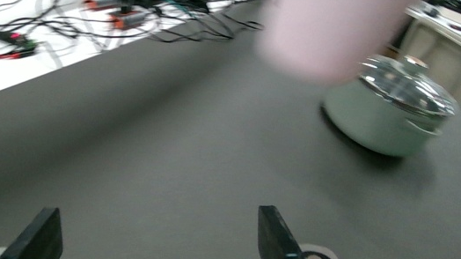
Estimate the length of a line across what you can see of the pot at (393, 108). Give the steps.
Actual size ~ 21.3 cm
Edge pixels: (352, 139), (426, 77)
Size in the image = sqrt((426 - 352)**2 + (139 - 77)**2) = 97 px
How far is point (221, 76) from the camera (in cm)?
84.2
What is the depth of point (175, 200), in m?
0.53
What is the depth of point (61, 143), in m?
0.56
